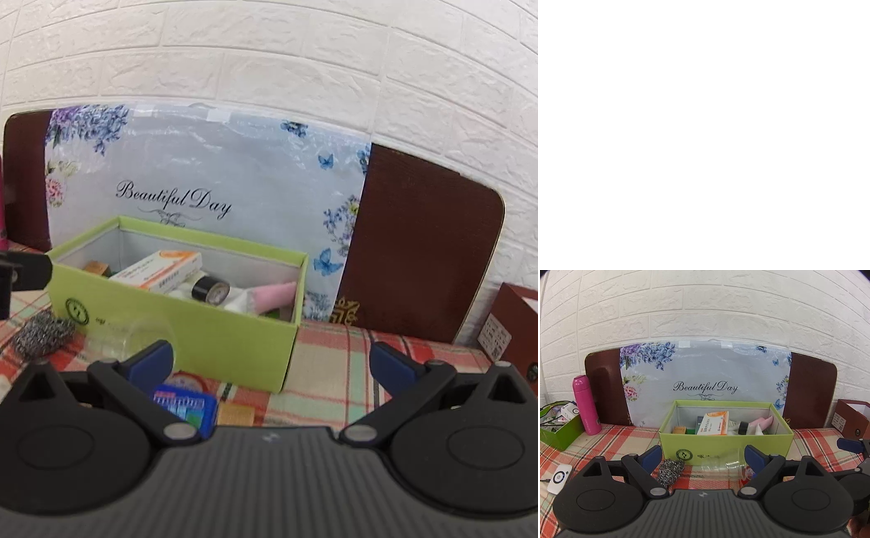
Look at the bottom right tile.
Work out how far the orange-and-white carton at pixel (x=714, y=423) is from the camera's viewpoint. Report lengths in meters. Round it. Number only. 0.35
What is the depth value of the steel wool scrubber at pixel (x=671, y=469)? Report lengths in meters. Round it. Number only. 0.27
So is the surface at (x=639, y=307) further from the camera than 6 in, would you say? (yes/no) Yes
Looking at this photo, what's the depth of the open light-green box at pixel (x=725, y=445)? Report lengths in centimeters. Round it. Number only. 29
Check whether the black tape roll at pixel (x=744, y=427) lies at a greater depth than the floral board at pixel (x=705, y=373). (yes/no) No
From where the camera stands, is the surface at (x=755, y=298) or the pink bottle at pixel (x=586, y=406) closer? surface at (x=755, y=298)
